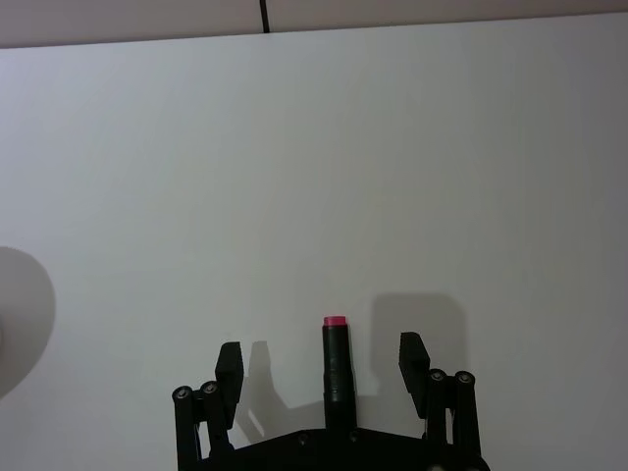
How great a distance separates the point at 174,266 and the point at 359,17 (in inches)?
9.06

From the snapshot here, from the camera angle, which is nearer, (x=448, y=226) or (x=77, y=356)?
(x=77, y=356)

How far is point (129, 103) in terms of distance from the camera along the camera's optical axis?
0.936 feet

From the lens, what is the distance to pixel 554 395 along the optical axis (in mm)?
216

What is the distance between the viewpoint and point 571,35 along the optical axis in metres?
0.31

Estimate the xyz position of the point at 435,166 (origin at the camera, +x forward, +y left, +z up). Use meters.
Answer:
(0.267, -0.086, 0.048)

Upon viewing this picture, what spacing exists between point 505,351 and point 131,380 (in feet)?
0.71

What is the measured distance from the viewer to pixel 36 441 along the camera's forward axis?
0.670 feet

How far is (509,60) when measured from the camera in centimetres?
30.0

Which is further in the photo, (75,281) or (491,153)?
(491,153)

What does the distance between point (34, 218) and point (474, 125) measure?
309 mm

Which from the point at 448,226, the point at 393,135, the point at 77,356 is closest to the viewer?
the point at 77,356

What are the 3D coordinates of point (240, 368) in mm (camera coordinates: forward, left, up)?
(156, 28, -54)

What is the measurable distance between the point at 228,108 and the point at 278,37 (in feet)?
0.25

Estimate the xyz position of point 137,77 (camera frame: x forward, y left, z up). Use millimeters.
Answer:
(295, 133, 122)

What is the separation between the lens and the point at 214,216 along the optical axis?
0.25 meters

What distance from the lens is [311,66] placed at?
0.975 feet

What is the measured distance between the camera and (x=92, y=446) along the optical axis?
20.4 centimetres

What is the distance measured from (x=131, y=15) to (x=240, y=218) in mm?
175

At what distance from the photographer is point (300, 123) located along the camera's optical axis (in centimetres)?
27.9

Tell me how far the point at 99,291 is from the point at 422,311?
0.20 meters

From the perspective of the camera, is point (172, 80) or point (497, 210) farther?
point (172, 80)

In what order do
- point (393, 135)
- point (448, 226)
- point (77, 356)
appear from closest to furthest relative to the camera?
point (77, 356)
point (448, 226)
point (393, 135)
